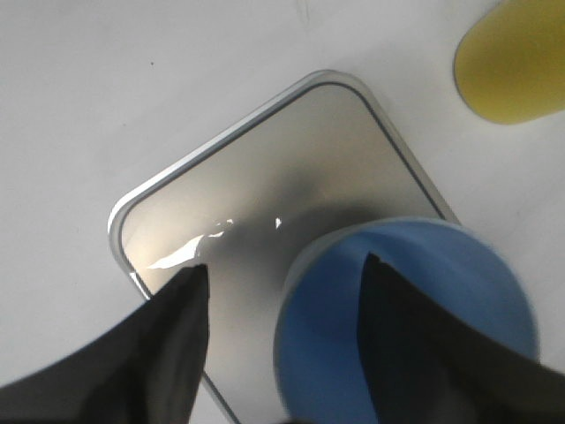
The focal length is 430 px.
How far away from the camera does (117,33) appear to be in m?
0.23

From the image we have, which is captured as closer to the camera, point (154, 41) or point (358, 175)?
point (358, 175)

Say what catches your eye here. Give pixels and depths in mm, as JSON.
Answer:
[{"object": "bare scale platform", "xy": [266, 177], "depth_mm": 203}, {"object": "cup", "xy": [441, 292], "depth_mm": 168}]

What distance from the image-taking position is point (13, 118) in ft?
0.75

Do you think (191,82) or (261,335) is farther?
(191,82)

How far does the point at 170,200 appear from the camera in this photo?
20.1 centimetres

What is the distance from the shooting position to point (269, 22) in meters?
0.24

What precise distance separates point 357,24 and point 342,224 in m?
0.12

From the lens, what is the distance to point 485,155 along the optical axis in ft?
0.80

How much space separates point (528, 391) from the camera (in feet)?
0.21

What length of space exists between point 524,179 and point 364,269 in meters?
0.17

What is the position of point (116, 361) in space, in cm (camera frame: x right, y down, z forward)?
(-2.7, 2.8, 7.2)

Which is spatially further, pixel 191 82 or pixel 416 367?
pixel 191 82

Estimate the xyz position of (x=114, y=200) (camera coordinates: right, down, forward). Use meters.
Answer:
(-0.090, 0.004, 0.233)

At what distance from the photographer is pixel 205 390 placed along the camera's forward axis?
0.23 metres

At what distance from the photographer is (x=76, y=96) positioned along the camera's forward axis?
0.23m

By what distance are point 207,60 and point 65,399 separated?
202mm

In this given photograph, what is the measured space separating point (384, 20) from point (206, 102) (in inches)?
4.30
